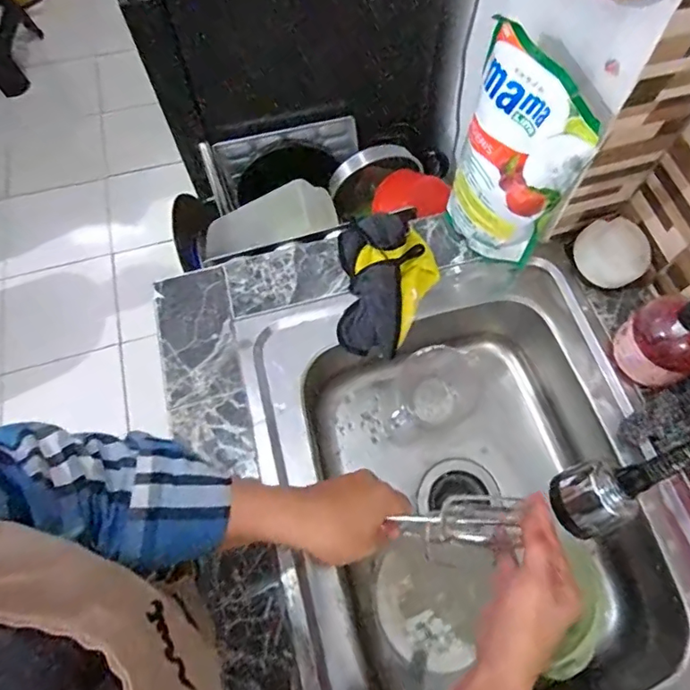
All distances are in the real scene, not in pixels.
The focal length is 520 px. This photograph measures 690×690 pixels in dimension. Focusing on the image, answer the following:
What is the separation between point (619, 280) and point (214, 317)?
19.57 inches

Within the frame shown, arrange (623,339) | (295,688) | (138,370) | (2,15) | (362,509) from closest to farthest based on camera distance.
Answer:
(362,509)
(295,688)
(623,339)
(138,370)
(2,15)

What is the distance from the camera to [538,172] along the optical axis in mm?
486

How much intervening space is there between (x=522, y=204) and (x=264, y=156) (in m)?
0.697

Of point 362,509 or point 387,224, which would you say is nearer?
point 362,509

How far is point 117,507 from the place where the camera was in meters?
0.381

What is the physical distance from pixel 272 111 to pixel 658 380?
2.739ft

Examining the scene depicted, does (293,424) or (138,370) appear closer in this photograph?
(293,424)

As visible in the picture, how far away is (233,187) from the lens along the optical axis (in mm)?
1113

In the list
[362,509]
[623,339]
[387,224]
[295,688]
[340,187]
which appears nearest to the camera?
[362,509]

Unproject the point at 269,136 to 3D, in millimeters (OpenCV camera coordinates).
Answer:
(-154, -433, 1038)

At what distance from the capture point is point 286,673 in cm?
52.2

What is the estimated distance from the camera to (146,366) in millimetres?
1525

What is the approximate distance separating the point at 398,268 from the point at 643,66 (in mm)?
332

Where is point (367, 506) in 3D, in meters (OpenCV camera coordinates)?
(0.021, 0.130, 0.447)

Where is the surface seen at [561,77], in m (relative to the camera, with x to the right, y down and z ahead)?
(0.206, -0.255, 0.452)

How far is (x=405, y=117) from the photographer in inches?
42.43

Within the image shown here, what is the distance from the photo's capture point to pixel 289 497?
0.429m

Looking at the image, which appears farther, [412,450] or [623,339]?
[412,450]

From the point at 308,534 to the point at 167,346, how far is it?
0.310 m

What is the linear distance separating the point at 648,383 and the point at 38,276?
5.262 feet

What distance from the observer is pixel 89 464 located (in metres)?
0.384

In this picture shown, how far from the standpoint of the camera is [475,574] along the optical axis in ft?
1.824
